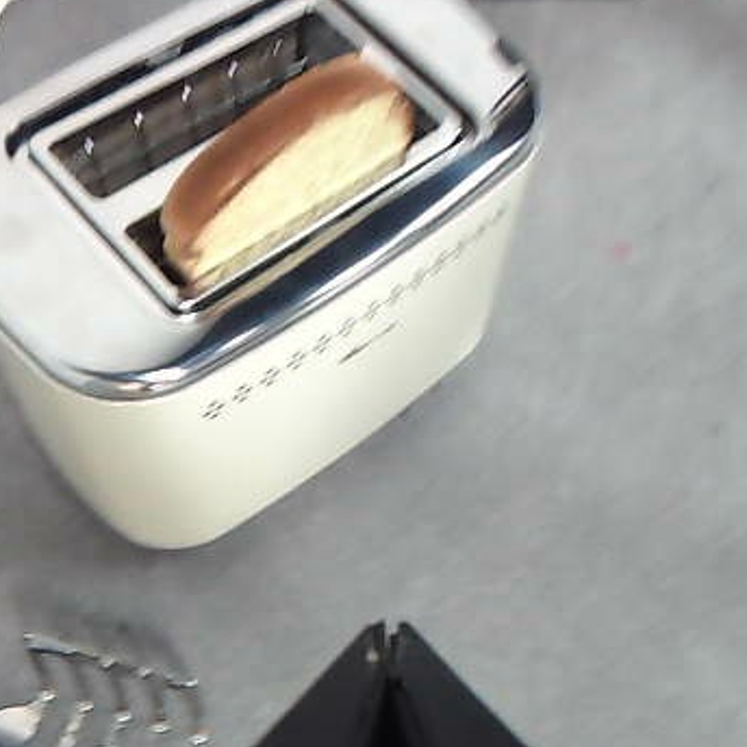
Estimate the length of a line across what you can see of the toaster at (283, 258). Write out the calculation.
Actual size ≈ 21.8 cm
Edge pixels: (151, 24), (379, 426)
Apparent size = √((379 − 151)² + (426 − 24)²) = 462 px
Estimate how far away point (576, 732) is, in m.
0.489
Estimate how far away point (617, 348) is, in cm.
59.3
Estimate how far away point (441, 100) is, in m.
0.426
